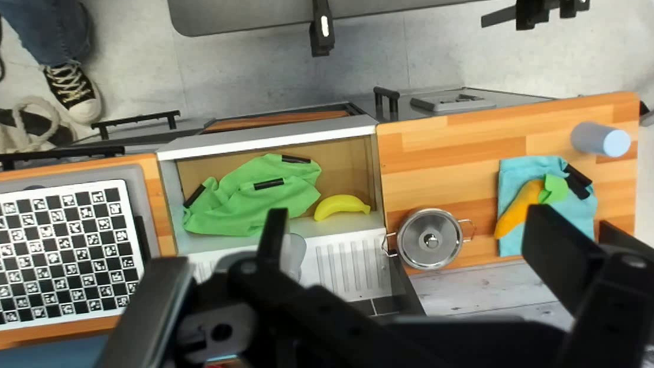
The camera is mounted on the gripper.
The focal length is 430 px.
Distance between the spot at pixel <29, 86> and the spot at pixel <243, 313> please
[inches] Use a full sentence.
From the spot at pixel <29, 86> to the spot at pixel <243, 313> it is 55.0 inches.

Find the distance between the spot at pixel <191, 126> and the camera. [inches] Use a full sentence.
The camera is separated from the spot at pixel <191, 126> by 42.5 inches.

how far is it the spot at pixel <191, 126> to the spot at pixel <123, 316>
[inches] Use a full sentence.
The spot at pixel <191, 126> and the spot at pixel <123, 316> sit about 41.0 inches from each other.

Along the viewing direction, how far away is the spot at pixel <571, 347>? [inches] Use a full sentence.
From the look of it, the spot at pixel <571, 347> is 3.0 inches from the camera.

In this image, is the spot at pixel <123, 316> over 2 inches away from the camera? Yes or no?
Yes.

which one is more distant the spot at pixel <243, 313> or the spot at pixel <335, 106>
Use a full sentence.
From the camera's viewpoint, the farther of the spot at pixel <243, 313> and the spot at pixel <335, 106> is the spot at pixel <335, 106>.

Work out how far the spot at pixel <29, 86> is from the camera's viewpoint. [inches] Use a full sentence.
The distance from the camera to the spot at pixel <29, 86> is 47.7 inches.

